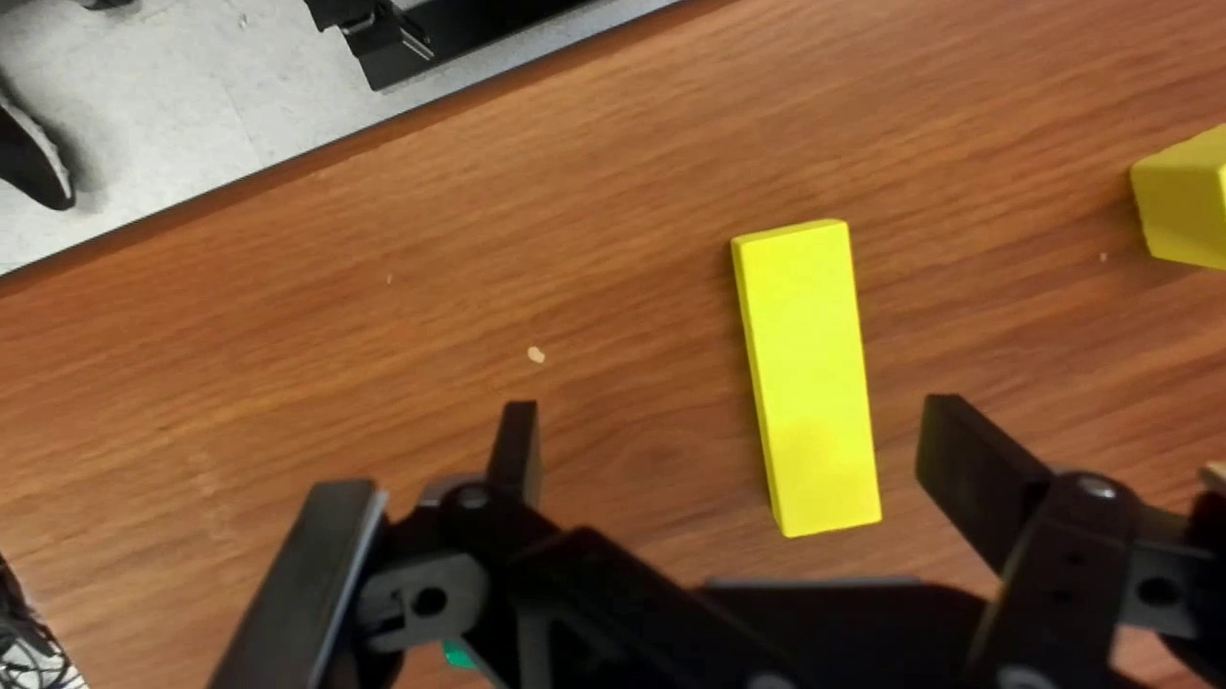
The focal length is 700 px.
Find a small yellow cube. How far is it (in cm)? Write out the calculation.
Location: (1186, 208)
Endpoints: (1177, 144), (1177, 262)
Size in pixels = 262 − 144 = 118 px
Actual size ≈ 3.2 cm
Distance from the camera = focal length × actual size ÷ size in pixels = 700 × 3.2 ÷ 118 = 19.0 cm
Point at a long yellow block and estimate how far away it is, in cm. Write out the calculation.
Location: (809, 383)
Endpoints: (788, 226), (829, 531)
Size in pixels = √((829 − 788)² + (531 − 226)²) = 308 px
Actual size ≈ 9.3 cm
Distance from the camera = focal length × actual size ÷ size in pixels = 700 × 9.3 ÷ 308 = 21.1 cm
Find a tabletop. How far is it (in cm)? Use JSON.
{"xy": [336, 364], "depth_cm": 21.7}
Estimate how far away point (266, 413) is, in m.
0.221
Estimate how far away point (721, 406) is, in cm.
22.1
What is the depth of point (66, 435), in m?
0.223
